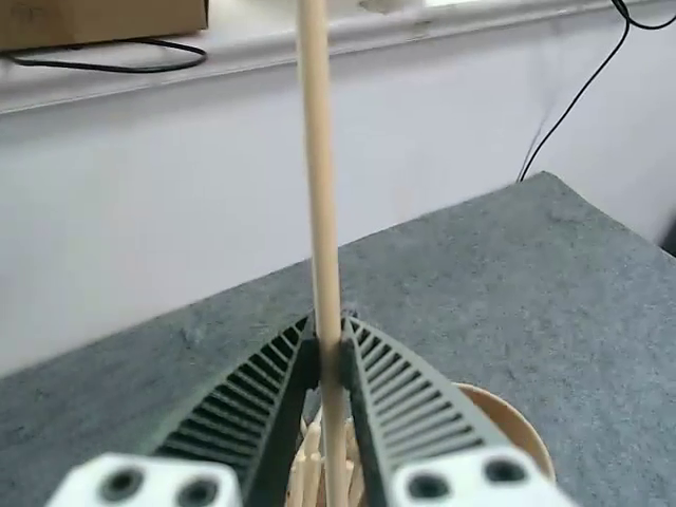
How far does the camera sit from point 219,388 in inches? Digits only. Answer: 4.0
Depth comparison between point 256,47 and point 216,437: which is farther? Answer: point 256,47
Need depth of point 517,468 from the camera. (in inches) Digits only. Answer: 3.0
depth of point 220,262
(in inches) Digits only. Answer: 19.3
